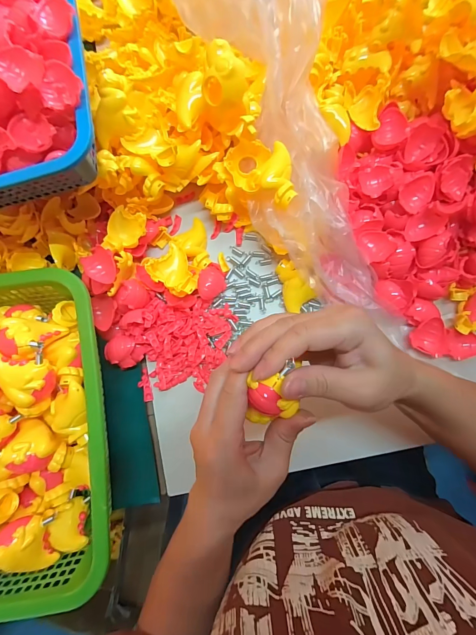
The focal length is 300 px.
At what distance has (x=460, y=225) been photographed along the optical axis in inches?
14.27

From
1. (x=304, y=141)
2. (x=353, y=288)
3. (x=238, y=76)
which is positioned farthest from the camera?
(x=353, y=288)

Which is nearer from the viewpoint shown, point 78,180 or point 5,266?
point 78,180

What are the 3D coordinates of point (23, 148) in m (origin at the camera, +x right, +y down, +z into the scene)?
(-0.197, -0.156, 0.274)

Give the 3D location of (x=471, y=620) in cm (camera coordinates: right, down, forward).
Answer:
(14.6, 19.0, 18.6)

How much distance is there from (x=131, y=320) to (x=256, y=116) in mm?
283

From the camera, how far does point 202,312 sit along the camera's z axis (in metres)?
0.399

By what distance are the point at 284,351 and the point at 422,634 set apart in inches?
8.20

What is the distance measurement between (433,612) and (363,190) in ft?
1.308

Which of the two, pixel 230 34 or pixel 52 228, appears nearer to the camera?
pixel 230 34

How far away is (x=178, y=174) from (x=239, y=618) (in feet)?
1.458

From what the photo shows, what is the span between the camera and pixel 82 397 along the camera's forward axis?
0.321m

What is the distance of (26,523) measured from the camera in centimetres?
31.8

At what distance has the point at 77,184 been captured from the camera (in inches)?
13.11

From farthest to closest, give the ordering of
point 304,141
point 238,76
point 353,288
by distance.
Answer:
point 353,288
point 304,141
point 238,76

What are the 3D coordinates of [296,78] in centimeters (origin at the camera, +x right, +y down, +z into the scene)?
(6.5, -26.5, 33.0)

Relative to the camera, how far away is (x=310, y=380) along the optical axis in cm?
19.0

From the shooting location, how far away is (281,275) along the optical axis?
397 mm

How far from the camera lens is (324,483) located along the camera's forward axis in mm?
378

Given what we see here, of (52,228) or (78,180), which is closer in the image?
(78,180)

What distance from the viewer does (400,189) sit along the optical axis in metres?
0.356

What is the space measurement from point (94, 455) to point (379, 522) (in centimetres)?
28.8

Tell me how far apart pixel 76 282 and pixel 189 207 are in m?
0.191
